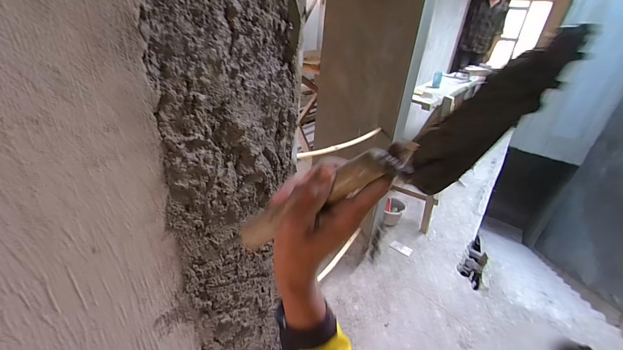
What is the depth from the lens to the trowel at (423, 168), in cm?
25.5
